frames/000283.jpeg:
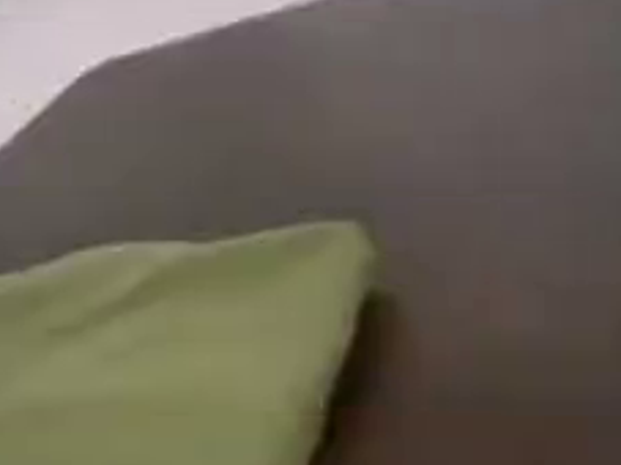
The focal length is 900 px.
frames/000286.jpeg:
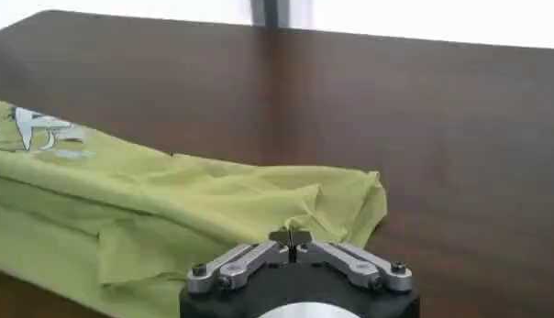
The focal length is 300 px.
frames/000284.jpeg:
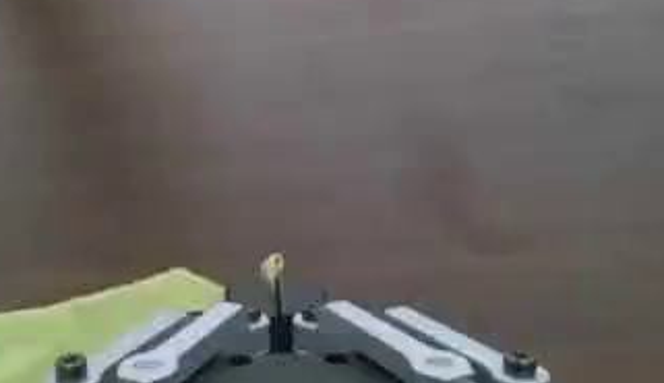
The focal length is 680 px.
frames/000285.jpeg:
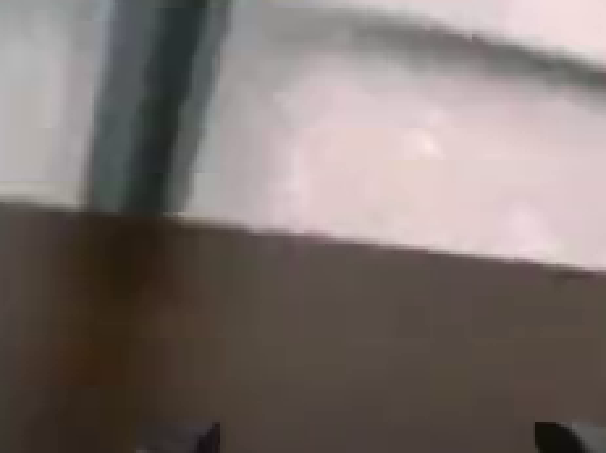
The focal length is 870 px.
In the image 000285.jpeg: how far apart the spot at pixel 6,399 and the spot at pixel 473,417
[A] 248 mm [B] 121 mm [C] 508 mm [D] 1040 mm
A
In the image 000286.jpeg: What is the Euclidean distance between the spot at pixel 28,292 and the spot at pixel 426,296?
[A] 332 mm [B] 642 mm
A
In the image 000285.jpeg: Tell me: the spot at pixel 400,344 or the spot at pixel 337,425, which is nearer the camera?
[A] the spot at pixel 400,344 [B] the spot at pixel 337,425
B
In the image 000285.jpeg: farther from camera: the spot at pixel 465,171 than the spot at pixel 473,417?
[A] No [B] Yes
B
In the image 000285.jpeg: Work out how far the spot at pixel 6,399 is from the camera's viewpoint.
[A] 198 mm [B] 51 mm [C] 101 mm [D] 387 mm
D
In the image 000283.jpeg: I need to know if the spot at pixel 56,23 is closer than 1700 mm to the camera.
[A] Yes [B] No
A
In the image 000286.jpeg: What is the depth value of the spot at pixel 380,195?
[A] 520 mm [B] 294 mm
B
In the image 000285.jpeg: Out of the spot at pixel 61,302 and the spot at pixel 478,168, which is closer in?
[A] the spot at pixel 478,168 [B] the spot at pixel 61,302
B
